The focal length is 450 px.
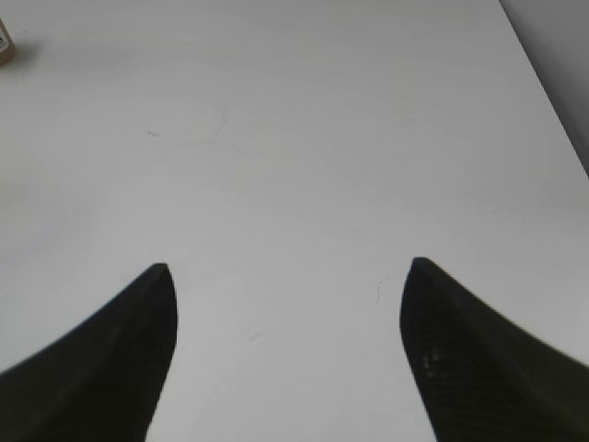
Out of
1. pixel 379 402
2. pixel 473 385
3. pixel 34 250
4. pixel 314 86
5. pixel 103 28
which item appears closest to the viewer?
pixel 473 385

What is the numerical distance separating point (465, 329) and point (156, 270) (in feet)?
0.234

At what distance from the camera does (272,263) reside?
354 millimetres

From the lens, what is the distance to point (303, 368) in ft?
1.006

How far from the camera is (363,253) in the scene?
1.180 feet

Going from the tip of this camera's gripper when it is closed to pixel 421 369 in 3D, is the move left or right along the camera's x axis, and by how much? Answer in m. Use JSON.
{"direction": "right", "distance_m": 0.031}

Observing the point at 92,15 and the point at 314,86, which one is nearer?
the point at 314,86

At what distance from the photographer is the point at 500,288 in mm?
344

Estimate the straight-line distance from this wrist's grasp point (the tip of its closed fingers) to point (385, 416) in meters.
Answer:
0.210

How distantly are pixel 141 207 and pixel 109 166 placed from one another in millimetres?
59

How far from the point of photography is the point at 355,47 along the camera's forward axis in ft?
1.706

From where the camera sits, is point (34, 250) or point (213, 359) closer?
point (213, 359)

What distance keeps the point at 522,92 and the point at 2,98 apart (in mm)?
535

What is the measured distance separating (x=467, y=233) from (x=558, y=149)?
0.465ft

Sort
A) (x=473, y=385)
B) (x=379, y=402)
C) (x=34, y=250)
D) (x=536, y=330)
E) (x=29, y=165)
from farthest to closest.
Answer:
1. (x=29, y=165)
2. (x=34, y=250)
3. (x=536, y=330)
4. (x=379, y=402)
5. (x=473, y=385)

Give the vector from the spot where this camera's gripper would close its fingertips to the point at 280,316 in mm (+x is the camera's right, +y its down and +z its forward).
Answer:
(-11, 56, 207)

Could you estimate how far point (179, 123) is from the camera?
443 millimetres

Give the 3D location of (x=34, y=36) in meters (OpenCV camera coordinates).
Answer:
(-0.302, -0.194, 0.525)

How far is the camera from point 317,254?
0.358 m

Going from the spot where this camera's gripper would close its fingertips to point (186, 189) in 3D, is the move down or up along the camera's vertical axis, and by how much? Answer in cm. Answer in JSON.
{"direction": "up", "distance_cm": 3.9}

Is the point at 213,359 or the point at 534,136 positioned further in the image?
the point at 534,136

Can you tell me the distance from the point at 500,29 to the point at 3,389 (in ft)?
1.984

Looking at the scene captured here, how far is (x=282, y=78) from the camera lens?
0.486 meters

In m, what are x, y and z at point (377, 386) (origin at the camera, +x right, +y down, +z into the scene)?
(0.054, 0.121, 0.301)

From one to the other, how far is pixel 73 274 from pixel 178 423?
0.460ft

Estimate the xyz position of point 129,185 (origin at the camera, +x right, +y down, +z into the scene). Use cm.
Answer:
(-14.6, -1.6, 39.7)

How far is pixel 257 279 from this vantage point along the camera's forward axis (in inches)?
13.60
